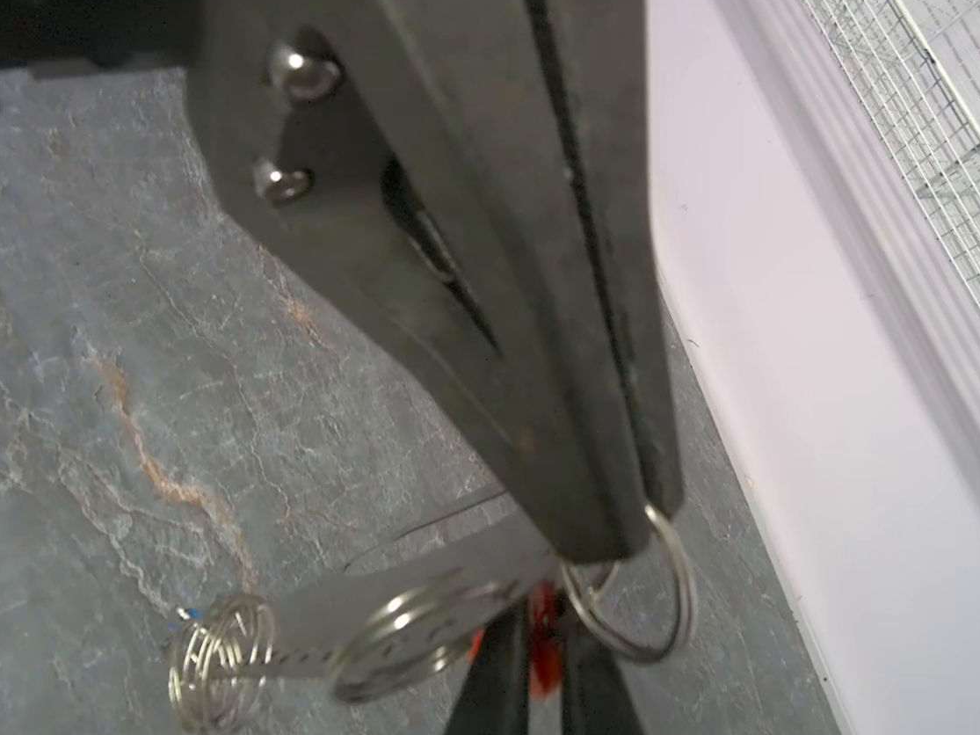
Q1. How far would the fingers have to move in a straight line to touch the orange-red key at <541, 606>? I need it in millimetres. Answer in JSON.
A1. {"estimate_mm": 10}

